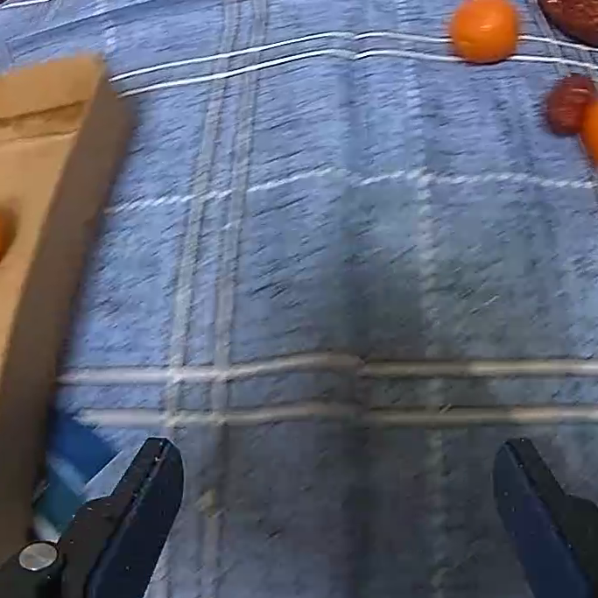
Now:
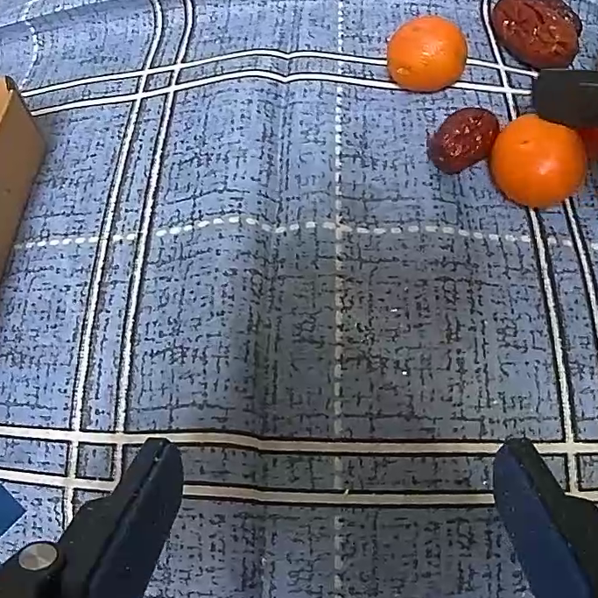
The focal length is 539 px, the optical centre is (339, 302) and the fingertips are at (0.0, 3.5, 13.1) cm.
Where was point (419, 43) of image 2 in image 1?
[479, 18]
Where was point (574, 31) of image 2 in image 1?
out of view
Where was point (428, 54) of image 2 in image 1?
[488, 27]
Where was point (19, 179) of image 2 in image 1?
[109, 151]
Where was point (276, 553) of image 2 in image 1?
[377, 472]
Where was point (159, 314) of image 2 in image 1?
[258, 256]
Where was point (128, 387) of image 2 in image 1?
[231, 322]
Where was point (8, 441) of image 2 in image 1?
[101, 388]
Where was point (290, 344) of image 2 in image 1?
[384, 277]
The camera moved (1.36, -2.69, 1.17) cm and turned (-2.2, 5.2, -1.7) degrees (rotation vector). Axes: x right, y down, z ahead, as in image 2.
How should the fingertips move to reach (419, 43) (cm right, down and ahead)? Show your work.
Match in image 1: (479, 18)
Lens distortion: too large to triangulate
Depth ≈ 18.3 cm
Right of the camera ≈ 3.0 cm
Down from the camera ≈ -9.7 cm
From the fingertips = (right, down, depth) − fingertips = (3.0, -9.7, 18.3) − (0.0, 3.5, 13.1) = (3.0, -13.2, 5.2) cm
Would the fingertips close on that exact spot? no
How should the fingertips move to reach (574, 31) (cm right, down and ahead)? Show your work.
Match in image 1: out of view, so can't triangulate
Depth ≈ 19.4 cm
Right of the camera ≈ 10.1 cm
Down from the camera ≈ -11.6 cm
From the fingertips = (right, down, depth) − fingertips = (10.1, -11.6, 19.4) − (0.0, 3.5, 13.1) = (10.1, -15.1, 6.3) cm
Would the fingertips close on that exact spot? no
